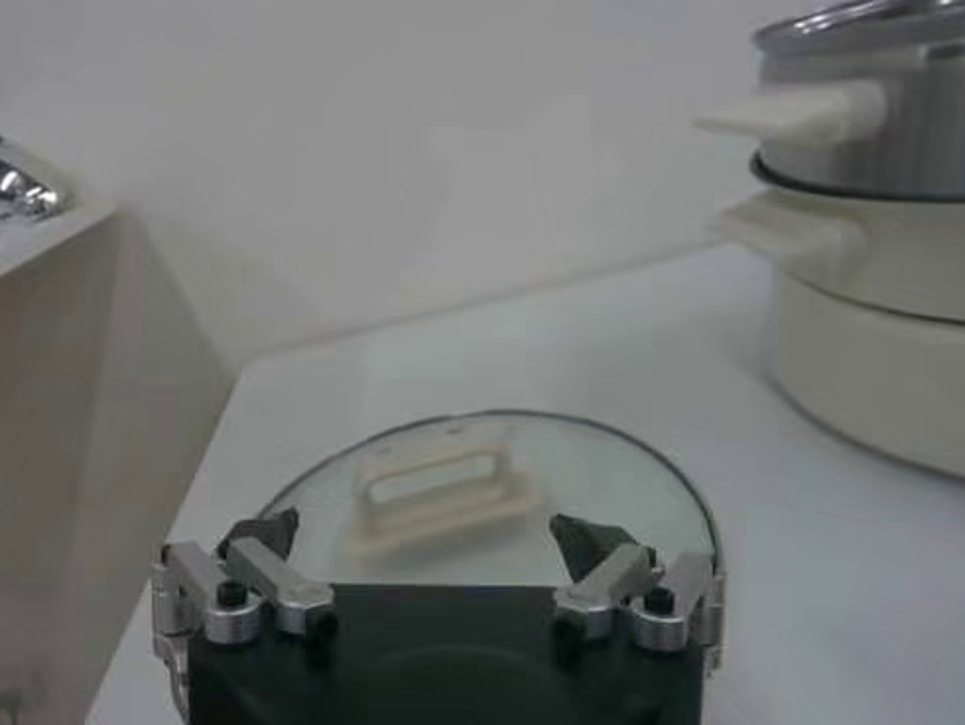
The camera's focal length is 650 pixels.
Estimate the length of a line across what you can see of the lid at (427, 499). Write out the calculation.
Actual size ≈ 26.7 cm
Opposite edges: (276, 499), (700, 499)
Size in the image = 700 - 276 = 424 px
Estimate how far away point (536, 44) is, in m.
0.597
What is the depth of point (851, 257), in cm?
31.0
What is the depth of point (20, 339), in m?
0.703
